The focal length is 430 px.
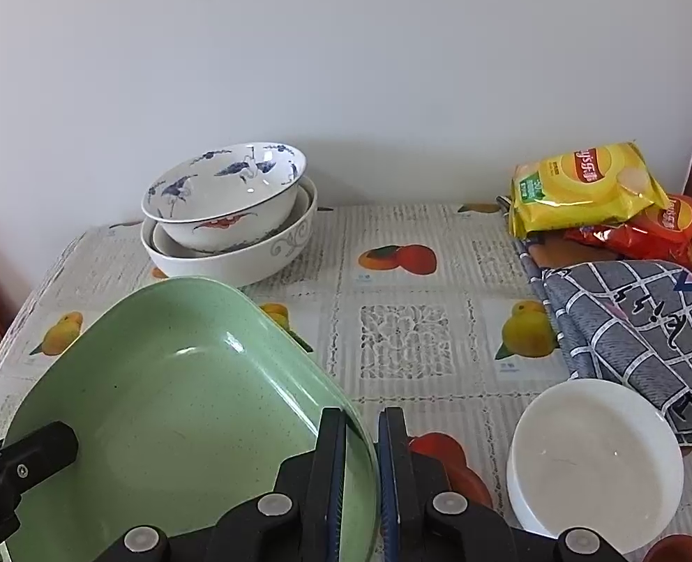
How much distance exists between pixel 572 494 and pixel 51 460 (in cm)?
30.9

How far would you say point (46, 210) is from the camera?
1.861 feet

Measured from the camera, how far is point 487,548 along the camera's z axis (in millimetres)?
58

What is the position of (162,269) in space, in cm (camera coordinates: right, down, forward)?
(-18.3, -1.4, 40.3)

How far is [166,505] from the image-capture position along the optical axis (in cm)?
12.5

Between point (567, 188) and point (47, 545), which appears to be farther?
point (567, 188)

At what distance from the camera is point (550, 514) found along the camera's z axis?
0.234 m

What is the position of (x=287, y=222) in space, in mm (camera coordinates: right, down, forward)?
(-61, -61, 441)

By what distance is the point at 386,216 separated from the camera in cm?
53.3

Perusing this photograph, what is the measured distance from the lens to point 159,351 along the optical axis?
15.4 centimetres

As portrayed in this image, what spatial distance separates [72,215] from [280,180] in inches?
14.44

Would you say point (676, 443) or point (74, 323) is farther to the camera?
point (74, 323)

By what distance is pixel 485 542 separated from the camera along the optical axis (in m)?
0.060

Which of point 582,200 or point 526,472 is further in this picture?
point 582,200

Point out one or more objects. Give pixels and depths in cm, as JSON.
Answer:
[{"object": "small white bowl", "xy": [598, 464], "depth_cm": 24.6}, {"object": "folded checked cloth", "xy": [674, 339], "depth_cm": 30.2}]

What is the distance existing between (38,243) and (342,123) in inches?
21.52

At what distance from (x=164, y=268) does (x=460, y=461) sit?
12.62 inches

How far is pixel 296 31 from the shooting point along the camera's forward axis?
43.6 centimetres
